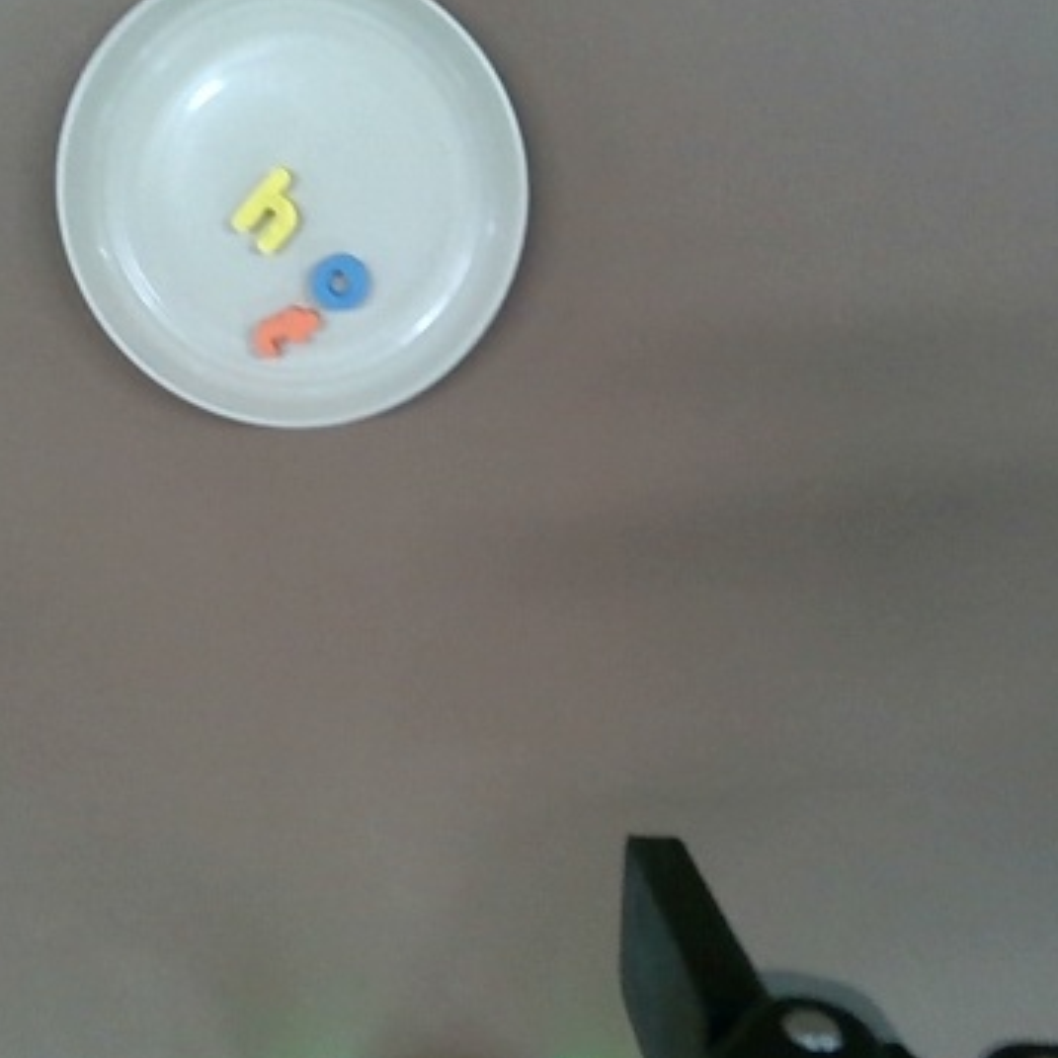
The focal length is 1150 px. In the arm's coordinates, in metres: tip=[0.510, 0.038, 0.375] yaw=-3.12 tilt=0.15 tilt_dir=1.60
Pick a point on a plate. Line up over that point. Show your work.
Plate: pixel (288, 111)
Spot straight below the gripper: (337, 362)
Gap right in the image ≈ -0.019 m
Gap up in the image ≈ 0.110 m
Image right, in the arm's axes = (cos(yaw), sin(yaw)) = (cos(-3.12), sin(-3.12)) = (-1.000, -0.022)
Image up, in the arm's axes = (-sin(yaw), cos(yaw)) = (0.022, -1.000)
Move = gap right · image right + gap up · image up = -0.019 · (-1.000, -0.022) + 0.110 · (0.022, -1.000) = (0.021, -0.110) m
New position = tip + move = (0.510, 0.038) + (0.021, -0.110) = (0.531, -0.072) m
Length of the move = √(0.021² + (-0.110)²) = 0.112 m
Already lined up (within 0.02 m)? 0.112 ≥ 0.02, so no
